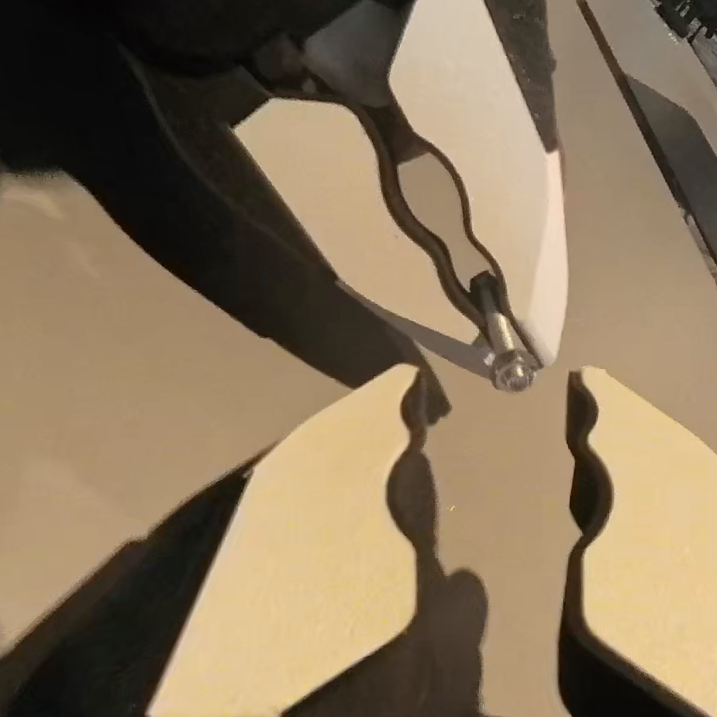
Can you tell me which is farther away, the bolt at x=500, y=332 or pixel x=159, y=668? That's the bolt at x=500, y=332.
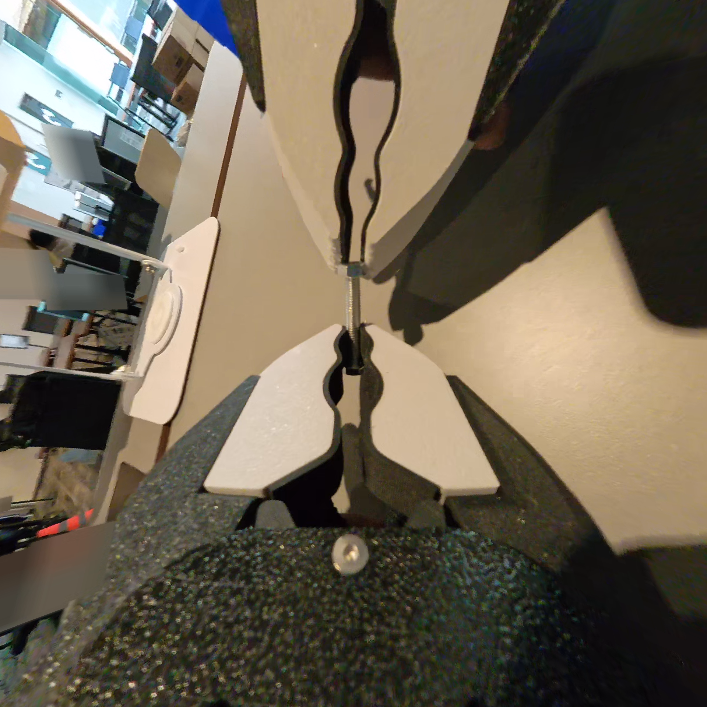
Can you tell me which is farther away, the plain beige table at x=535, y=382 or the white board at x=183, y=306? That's the white board.
